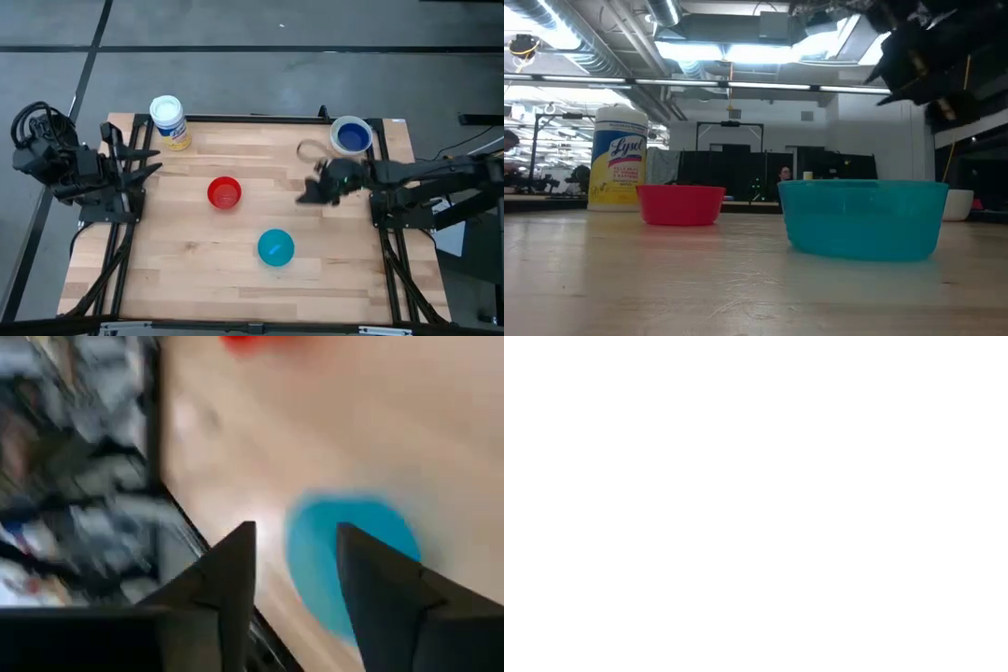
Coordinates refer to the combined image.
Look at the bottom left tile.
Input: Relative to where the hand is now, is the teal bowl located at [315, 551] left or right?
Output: right
